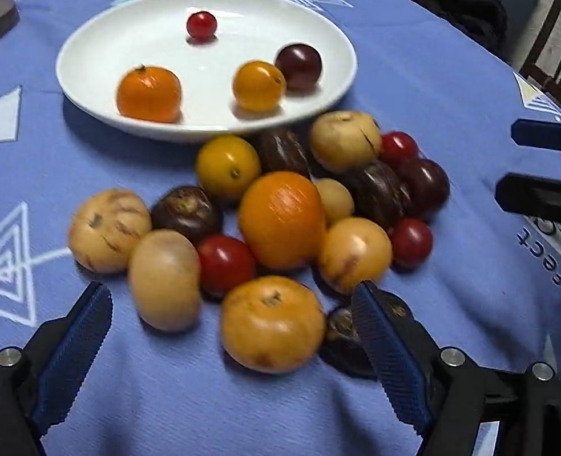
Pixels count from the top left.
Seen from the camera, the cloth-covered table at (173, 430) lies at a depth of 13.2 cm.
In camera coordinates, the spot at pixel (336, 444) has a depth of 13.7 cm.
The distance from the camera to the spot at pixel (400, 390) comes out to 8.0 cm.
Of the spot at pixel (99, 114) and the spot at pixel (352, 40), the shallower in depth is the spot at pixel (99, 114).
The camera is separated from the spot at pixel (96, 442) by 12.2 cm.
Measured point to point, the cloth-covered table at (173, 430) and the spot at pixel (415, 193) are 17.4 cm apart.
